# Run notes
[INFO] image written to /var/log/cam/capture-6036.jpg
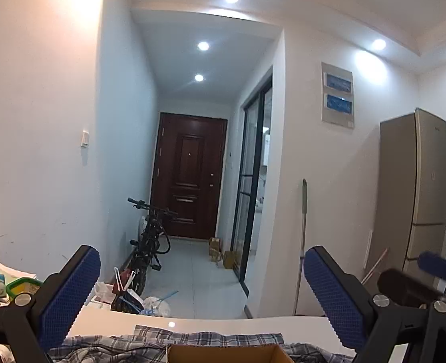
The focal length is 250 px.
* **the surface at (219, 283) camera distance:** 8.5 ft
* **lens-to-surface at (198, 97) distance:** 13.3 ft
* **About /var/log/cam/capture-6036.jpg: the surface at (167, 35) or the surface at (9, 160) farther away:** The surface at (167, 35)
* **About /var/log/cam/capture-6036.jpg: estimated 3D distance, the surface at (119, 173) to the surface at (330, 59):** 7.0 ft
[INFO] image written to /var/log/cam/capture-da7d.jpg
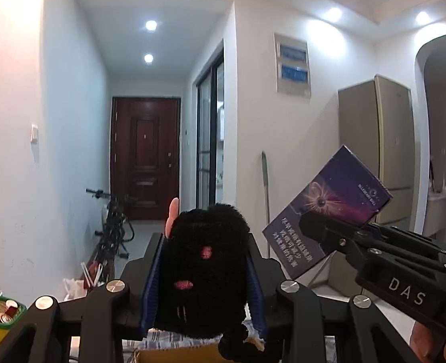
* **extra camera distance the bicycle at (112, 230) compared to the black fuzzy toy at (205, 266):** 7.1 ft
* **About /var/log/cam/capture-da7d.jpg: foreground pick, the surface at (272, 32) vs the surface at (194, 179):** The surface at (272, 32)
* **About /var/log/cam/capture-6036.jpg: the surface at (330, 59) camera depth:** 5.7 ft
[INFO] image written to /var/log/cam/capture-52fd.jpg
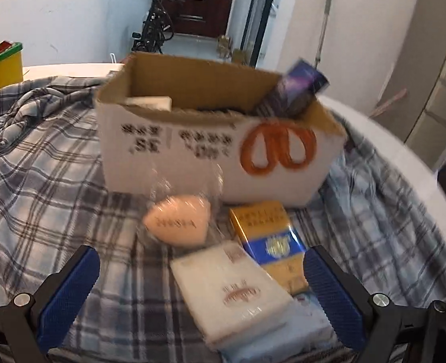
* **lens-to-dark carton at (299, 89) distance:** 0.8 ft
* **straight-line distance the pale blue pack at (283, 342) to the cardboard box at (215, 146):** 0.5 ft
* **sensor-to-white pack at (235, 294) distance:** 0.4 ft
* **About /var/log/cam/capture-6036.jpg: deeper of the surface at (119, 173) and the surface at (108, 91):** The surface at (119, 173)
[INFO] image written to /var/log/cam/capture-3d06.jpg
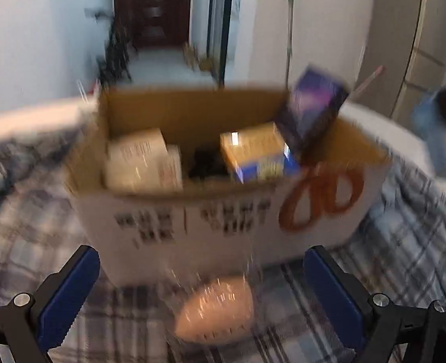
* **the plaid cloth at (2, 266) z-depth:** 0.5 ft
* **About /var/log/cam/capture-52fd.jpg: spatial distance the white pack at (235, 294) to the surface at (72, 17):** 5.0 ft
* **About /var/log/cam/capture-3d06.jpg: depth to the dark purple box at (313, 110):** 0.7 ft
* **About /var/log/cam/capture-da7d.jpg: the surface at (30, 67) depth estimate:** 2.9 ft
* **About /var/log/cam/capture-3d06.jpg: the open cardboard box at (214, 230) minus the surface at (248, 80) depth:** -4.4 ft
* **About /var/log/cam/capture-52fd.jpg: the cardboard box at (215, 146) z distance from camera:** 0.6 ft
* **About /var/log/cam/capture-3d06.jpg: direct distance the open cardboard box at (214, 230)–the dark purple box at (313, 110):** 0.5 ft
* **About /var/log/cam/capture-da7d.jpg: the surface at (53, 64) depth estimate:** 3.9 ft
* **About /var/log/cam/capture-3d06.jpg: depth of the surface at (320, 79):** 0.7 ft
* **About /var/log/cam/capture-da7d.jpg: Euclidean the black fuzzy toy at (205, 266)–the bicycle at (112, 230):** 8.1 ft
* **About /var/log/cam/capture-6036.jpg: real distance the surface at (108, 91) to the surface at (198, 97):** 8.8 ft
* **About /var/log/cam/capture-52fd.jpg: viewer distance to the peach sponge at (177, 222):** 0.6 ft
